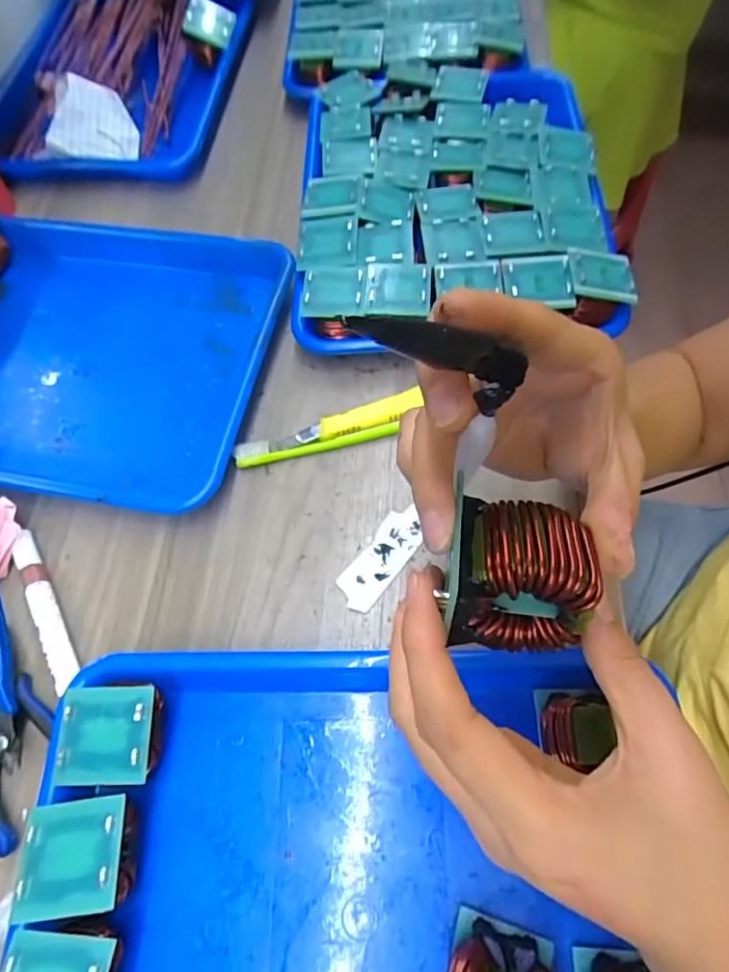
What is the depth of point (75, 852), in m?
0.24
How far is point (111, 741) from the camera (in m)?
0.26
